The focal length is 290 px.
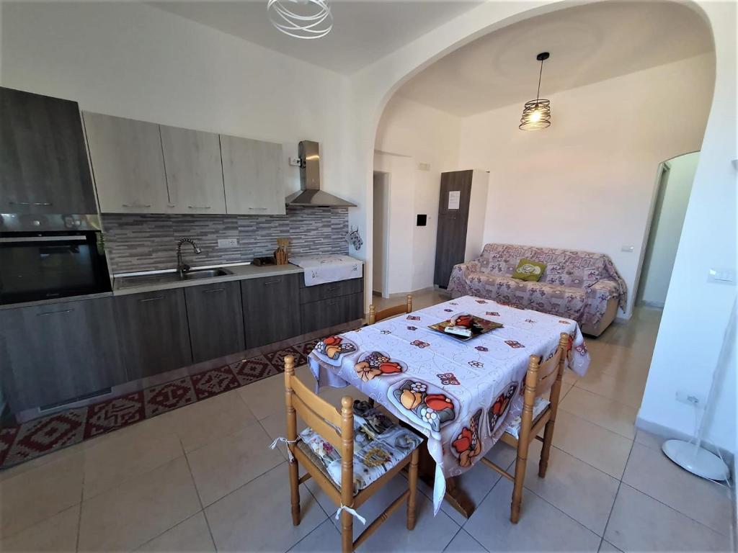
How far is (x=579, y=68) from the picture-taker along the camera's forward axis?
3.20 m

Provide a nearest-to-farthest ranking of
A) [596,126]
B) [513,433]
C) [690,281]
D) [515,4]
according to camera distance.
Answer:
[513,433], [690,281], [515,4], [596,126]

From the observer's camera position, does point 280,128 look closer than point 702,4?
No

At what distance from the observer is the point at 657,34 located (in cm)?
257

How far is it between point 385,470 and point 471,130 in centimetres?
528

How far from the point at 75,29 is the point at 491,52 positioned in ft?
11.4

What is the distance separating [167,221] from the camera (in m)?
2.58

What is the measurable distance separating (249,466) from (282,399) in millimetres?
589

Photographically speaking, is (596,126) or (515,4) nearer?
(515,4)

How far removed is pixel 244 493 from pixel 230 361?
141cm

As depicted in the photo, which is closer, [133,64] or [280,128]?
[133,64]

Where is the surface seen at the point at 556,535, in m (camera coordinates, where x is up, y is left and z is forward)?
(-1.18, -0.85, 1.30)

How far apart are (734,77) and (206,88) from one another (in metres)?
3.62

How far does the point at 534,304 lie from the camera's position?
3607 mm

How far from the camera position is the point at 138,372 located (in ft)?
7.28

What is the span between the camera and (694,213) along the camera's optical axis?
1.62m

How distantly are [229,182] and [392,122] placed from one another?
103 inches

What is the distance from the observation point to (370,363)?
124 cm

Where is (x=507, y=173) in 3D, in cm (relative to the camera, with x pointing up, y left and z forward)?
(165, -221, 457)

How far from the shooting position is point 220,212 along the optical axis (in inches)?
102

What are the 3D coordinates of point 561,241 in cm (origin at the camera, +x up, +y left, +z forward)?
(51, -280, 417)

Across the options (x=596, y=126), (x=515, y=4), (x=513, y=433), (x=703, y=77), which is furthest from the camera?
(x=596, y=126)

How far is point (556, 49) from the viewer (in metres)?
2.82
